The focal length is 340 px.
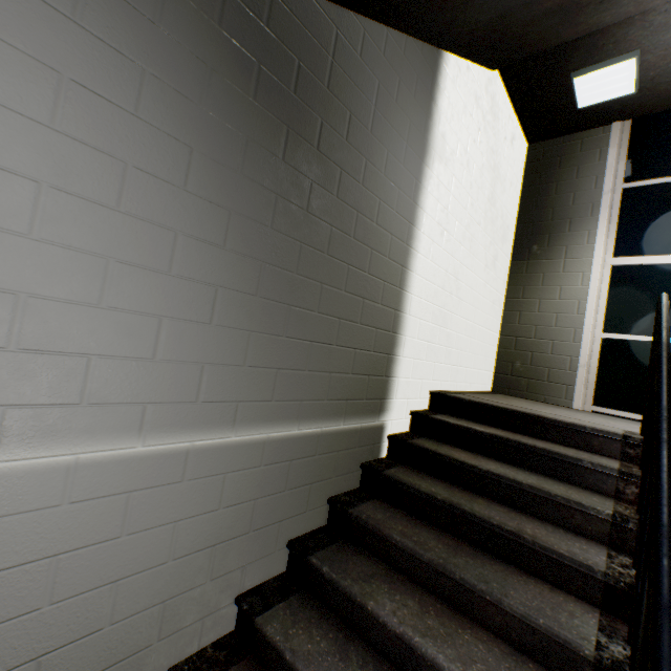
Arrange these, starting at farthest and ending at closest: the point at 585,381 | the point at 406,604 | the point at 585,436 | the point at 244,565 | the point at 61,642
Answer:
the point at 585,381 → the point at 585,436 → the point at 244,565 → the point at 406,604 → the point at 61,642

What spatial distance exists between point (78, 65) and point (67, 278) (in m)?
0.65

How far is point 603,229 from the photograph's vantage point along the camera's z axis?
3840 mm

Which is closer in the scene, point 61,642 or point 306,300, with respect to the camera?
point 61,642

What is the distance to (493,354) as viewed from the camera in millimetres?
4348

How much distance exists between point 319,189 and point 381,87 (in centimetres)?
91

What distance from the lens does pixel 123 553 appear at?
4.13 ft

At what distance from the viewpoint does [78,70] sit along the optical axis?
103 cm

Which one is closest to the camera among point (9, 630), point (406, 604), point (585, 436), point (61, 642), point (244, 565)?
point (9, 630)

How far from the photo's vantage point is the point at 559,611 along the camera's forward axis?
4.65 feet

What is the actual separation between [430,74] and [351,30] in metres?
0.95

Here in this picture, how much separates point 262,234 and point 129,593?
1.56 meters

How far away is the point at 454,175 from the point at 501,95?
1543 mm

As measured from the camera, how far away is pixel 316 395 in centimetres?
195

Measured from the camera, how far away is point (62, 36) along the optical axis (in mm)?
992

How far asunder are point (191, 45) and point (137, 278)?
2.95 feet

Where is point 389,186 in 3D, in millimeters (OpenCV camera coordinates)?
(367, -1017, 2283)

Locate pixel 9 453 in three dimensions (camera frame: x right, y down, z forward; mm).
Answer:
(-968, 351, 998)

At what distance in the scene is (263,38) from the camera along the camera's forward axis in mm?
1476

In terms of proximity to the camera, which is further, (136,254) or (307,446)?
(307,446)

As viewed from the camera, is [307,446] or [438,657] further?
[307,446]

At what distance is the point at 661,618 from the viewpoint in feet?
2.30

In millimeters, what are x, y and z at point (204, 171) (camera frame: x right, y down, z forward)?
(-523, -657, 1344)
